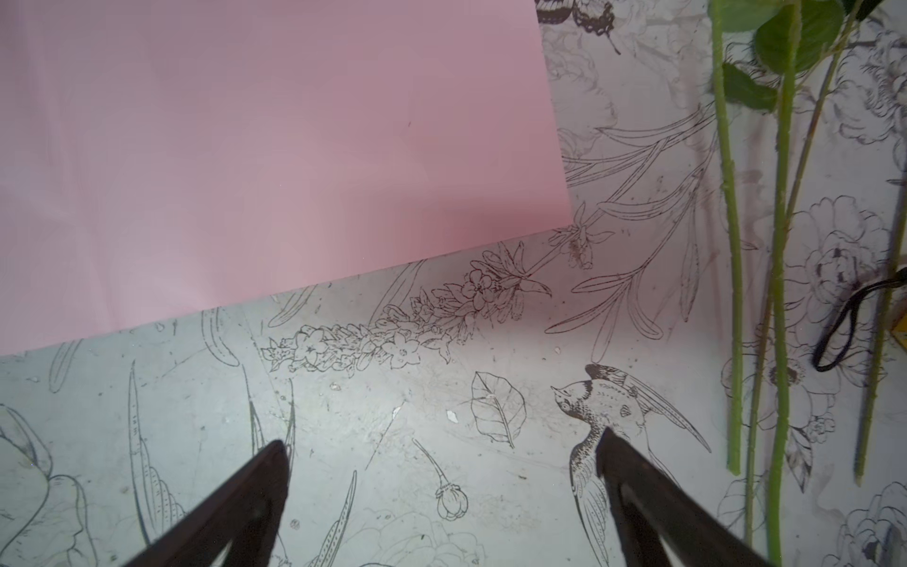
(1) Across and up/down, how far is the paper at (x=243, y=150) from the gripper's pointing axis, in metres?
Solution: left: 0.105 metres and up: 0.067 metres
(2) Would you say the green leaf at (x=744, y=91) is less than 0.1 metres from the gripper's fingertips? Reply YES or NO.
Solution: NO
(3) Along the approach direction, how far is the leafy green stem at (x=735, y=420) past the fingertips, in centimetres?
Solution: about 8.8 centimetres
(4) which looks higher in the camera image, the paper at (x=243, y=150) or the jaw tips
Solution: the paper at (x=243, y=150)
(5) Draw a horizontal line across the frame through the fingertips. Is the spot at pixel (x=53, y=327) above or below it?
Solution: above
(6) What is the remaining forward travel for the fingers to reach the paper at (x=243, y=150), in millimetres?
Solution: about 120 millimetres
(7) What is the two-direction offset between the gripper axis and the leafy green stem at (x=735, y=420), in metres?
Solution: right: 0.199 metres and down: 0.092 metres
